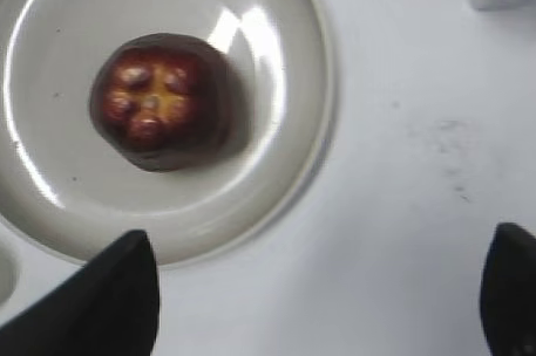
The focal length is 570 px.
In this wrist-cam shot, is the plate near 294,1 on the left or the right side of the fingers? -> left
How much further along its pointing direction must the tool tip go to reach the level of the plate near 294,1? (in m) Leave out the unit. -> 0.19
